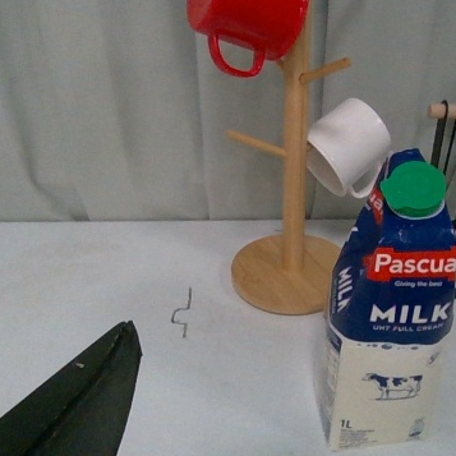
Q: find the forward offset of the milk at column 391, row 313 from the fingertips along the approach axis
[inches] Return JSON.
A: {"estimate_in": 5.7}
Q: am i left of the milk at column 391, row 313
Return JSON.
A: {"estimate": true}
